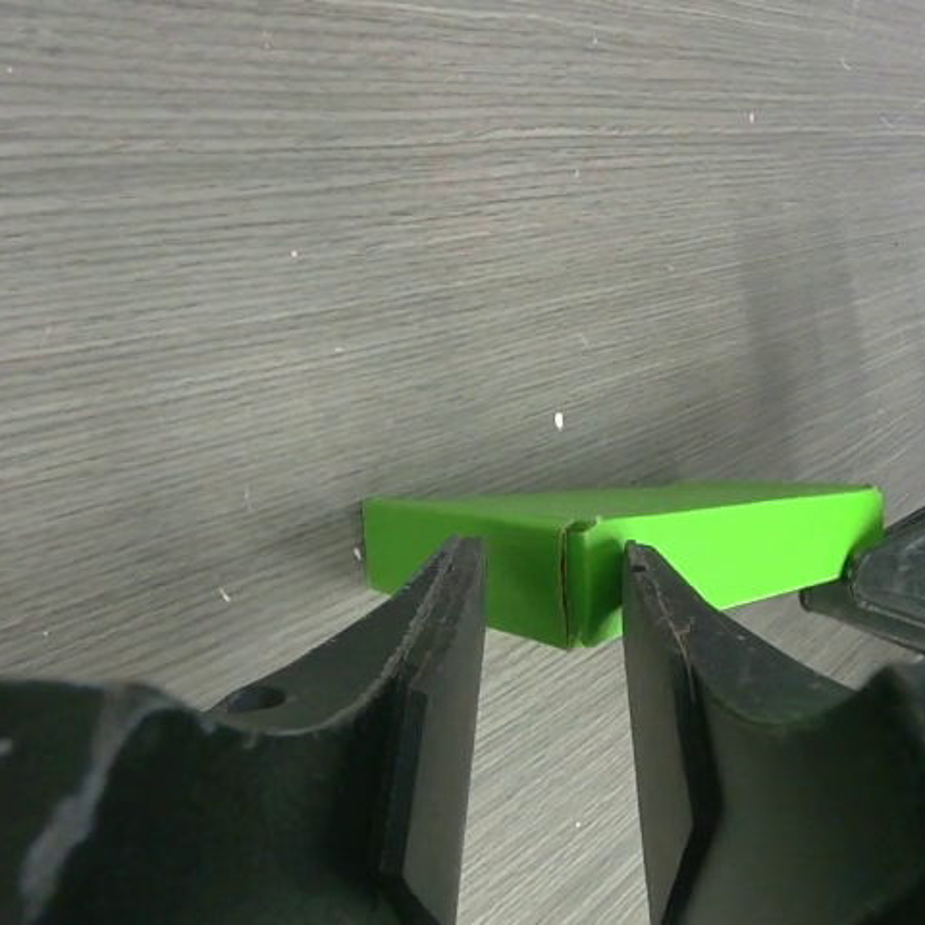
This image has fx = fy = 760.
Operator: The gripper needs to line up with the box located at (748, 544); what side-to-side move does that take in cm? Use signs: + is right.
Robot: 4.8
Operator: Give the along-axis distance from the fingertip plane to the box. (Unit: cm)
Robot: 2.2
